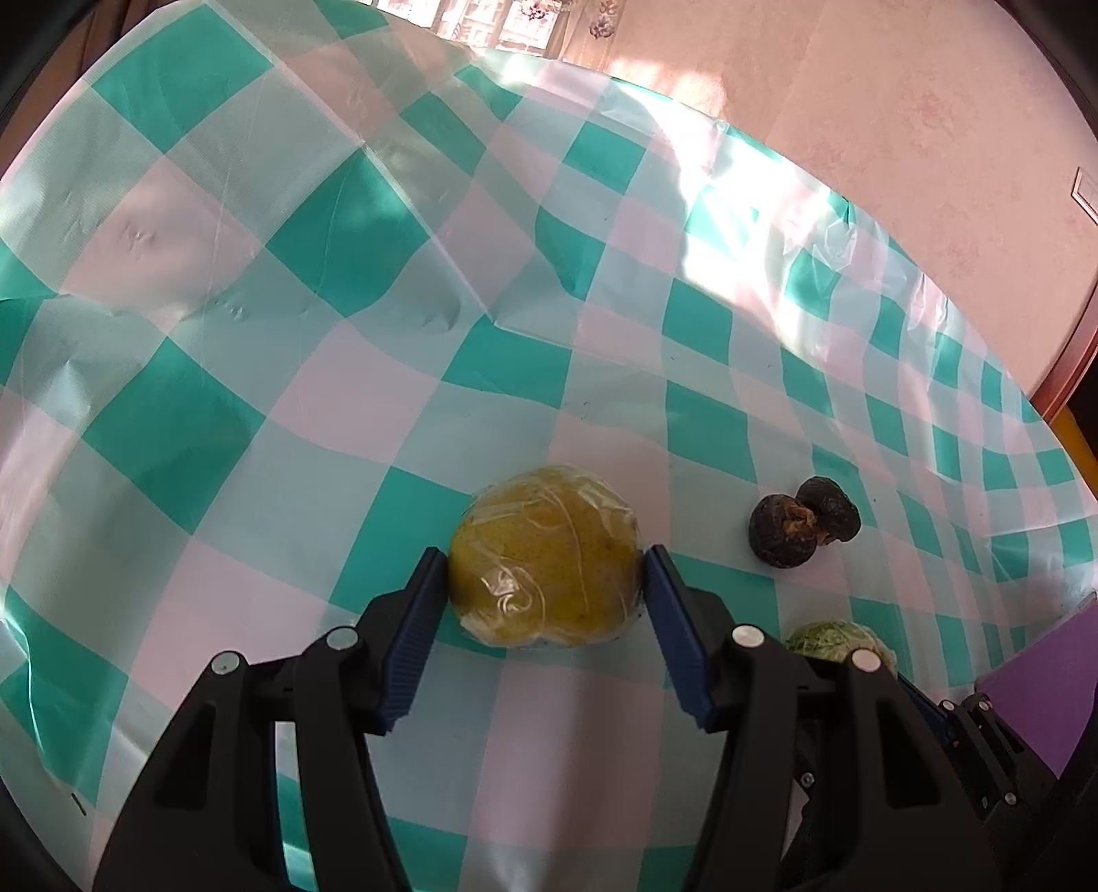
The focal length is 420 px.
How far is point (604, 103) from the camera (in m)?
0.27
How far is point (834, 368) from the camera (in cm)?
32.7
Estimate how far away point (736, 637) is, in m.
0.07
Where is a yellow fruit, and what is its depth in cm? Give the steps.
Location: (547, 549)
Edge pixels: (449, 558), (640, 553)
Span in the image = sqrt((640 - 449)**2 + (558 - 553)**2) = 191 px
Real span ~ 5.2 cm
Distance from the camera = focal length * real span / span in the image = 420 * 5.2 / 191 = 11.4 cm
